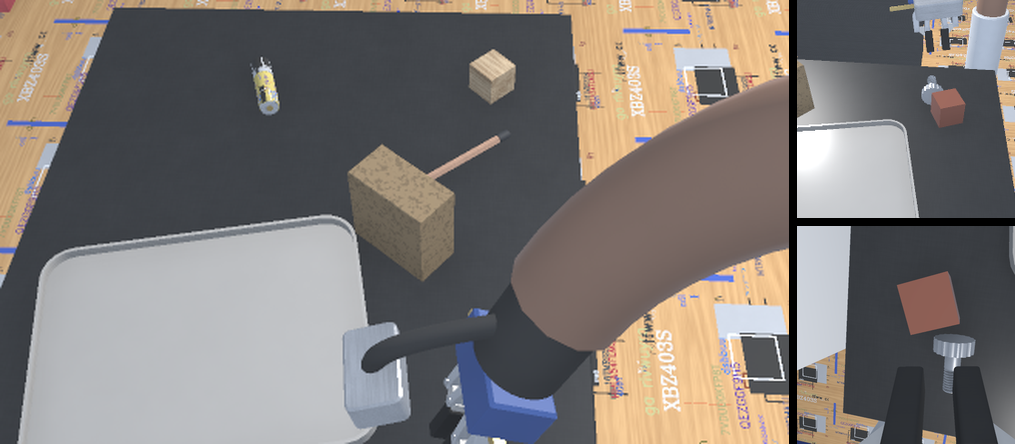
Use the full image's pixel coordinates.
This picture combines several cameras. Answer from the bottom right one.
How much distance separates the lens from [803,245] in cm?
33.5

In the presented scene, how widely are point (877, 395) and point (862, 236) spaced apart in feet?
0.558

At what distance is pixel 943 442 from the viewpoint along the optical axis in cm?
112.6

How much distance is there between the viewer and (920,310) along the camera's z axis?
150mm

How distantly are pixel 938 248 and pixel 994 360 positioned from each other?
0.123 metres

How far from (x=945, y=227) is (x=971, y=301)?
7.1 cm

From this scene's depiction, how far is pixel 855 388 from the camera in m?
0.232

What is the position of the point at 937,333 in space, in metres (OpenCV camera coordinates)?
(0.033, -0.001, 0.191)

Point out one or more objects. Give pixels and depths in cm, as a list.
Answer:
- block [929, 303]: 14.6 cm
- bolt [952, 349]: 15.2 cm

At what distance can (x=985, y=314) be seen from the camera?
0.173 m

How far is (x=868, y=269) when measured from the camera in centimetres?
19.8

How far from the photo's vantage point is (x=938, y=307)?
14.5 centimetres

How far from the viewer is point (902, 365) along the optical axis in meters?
0.210

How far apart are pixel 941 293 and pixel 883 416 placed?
6.47 inches

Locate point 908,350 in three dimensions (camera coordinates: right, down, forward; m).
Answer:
(0.004, 0.016, 0.204)
